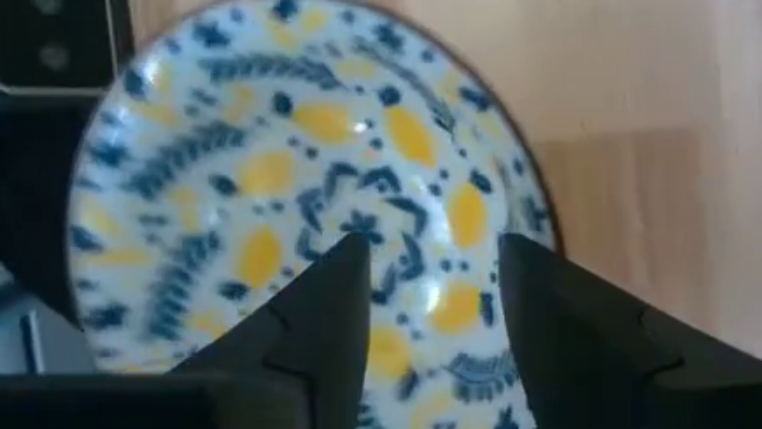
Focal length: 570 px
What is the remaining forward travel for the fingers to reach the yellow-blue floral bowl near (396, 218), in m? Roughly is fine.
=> about 0.04 metres
